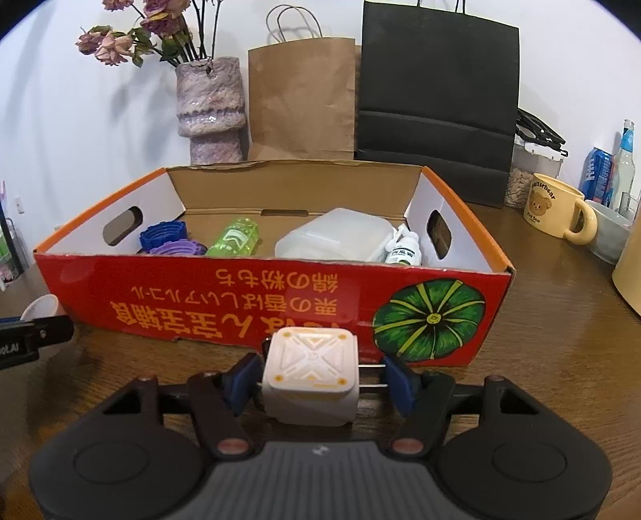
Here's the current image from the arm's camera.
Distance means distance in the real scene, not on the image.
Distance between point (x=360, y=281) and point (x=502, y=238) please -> 30.0 cm.
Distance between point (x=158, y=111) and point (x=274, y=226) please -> 55.2 cm.
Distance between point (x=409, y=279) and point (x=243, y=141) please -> 57.9 cm.
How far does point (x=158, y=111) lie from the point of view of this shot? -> 55.4 cm.
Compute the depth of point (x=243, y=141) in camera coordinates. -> 57.1 cm.
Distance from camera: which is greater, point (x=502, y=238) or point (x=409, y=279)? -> Point (x=502, y=238).
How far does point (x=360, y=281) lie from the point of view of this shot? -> 13.5 cm.
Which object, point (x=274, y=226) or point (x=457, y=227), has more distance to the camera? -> Point (x=274, y=226).
